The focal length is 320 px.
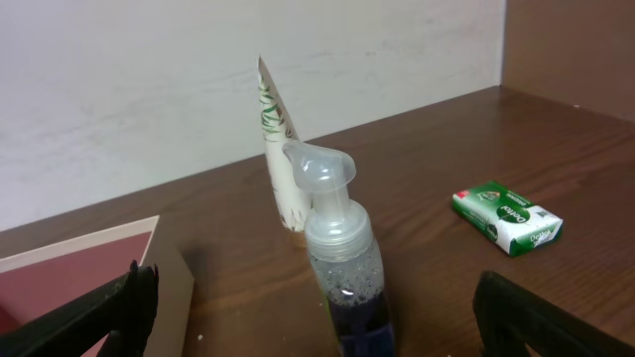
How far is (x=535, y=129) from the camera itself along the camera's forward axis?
1.624 feet

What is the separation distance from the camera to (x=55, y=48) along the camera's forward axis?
473 millimetres

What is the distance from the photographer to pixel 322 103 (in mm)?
618

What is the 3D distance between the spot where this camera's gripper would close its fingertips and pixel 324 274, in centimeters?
9.7

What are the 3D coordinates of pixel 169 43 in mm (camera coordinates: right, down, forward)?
(-231, -213, 507)

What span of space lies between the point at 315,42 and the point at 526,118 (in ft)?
1.249

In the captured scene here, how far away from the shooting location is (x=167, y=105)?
548 millimetres

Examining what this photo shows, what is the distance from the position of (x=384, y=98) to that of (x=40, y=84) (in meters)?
0.582

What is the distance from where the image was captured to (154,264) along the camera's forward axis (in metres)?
0.276

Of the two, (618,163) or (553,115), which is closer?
(618,163)

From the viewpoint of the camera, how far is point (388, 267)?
319 mm

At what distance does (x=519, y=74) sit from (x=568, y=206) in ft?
1.326

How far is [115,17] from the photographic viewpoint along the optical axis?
475 millimetres

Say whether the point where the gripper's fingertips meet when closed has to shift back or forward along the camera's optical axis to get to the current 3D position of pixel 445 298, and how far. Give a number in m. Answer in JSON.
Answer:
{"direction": "forward", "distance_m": 0.181}

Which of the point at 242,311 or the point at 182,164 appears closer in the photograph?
the point at 242,311

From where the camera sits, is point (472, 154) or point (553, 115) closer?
point (472, 154)

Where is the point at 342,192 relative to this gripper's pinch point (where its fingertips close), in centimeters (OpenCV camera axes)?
(1.6, -2.6, 8.8)

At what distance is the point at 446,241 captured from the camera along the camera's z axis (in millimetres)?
332

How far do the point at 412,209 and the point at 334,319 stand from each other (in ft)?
0.710

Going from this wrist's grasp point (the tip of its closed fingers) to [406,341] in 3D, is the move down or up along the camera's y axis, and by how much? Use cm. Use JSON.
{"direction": "down", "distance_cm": 9.4}

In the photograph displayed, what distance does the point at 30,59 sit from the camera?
1.547ft

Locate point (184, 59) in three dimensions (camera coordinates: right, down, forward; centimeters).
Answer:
(-21.3, -19.3, 52.3)

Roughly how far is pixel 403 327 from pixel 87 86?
563 mm

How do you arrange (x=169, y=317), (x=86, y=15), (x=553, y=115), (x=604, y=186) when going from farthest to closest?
(x=553, y=115) → (x=86, y=15) → (x=604, y=186) → (x=169, y=317)

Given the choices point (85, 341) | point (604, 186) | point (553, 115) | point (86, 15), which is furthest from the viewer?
point (553, 115)

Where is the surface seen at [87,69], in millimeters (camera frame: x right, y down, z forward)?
(-352, -167, 495)

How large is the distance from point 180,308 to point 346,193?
0.217 m
